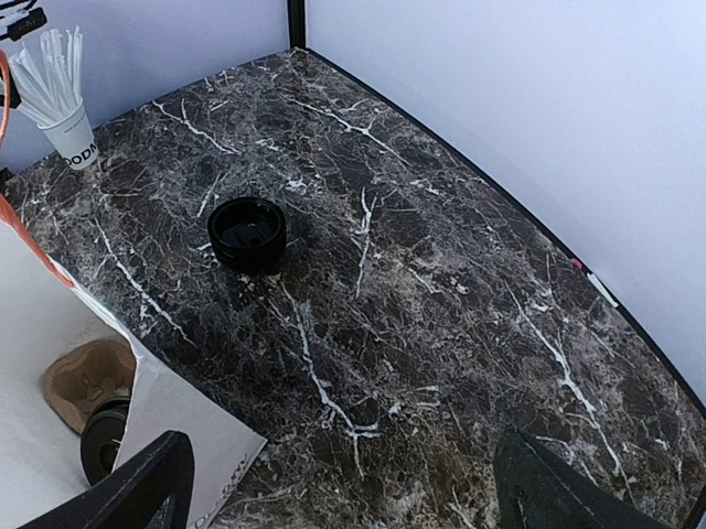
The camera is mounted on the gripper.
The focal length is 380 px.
- Along the gripper's pointing direction, how far is the fingertip plane from the brown cardboard holder @ (88, 380), in cm? Use a full sentence.
- In the gripper's forward direction, the gap from the tips to the brown cardboard holder @ (88, 380) measures 16.9 cm.
- What left-right shift would put the TCP in line with the loose black lid @ (247, 231), in cm? Use a full sentence.
- To be in line with the loose black lid @ (247, 231), the fingertips should slide 11.3 cm left.
- Which way to the brown cardboard holder @ (88, 380) from the tool tip, left or right? Use a full sentence.
- Horizontally, the brown cardboard holder @ (88, 380) is offset from the gripper to the left.
